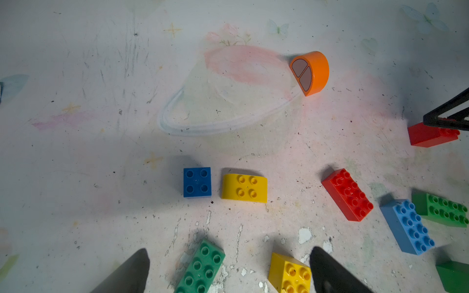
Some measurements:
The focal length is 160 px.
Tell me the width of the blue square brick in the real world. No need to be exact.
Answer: 3 centimeters
